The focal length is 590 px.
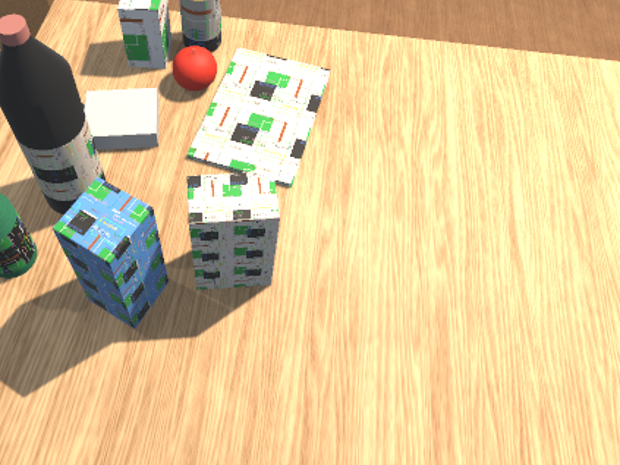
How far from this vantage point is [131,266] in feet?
2.042

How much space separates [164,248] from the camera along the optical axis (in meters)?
0.788

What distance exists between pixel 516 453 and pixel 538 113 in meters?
0.509

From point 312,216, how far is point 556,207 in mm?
340

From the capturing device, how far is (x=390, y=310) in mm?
786

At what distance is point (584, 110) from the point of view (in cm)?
98.3

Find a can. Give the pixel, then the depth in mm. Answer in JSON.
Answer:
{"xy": [201, 11], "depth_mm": 876}

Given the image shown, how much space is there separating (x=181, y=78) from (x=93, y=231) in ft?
1.251

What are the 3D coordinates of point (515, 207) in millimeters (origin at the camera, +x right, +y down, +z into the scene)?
(283, -38, 881)

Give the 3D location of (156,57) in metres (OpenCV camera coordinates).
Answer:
(-0.247, -0.280, 0.915)

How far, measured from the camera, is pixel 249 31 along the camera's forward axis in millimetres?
999

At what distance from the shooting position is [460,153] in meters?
0.918

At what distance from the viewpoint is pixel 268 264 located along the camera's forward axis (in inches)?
28.62

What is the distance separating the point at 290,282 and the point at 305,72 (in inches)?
14.30

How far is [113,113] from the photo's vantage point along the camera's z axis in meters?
0.843

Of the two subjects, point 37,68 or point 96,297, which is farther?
point 96,297

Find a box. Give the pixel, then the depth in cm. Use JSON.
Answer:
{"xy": [115, 251], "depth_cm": 57.2}
